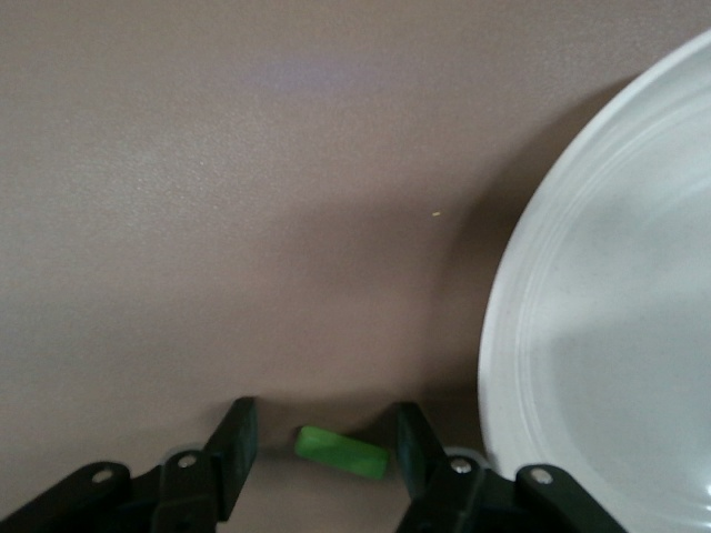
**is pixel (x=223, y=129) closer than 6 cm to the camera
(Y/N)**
N

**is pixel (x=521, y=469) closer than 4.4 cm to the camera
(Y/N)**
N

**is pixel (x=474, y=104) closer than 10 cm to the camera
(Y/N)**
N

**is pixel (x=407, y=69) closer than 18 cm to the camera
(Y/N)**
Y

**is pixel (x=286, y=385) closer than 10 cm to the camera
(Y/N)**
N

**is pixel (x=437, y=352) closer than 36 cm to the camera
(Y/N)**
Y

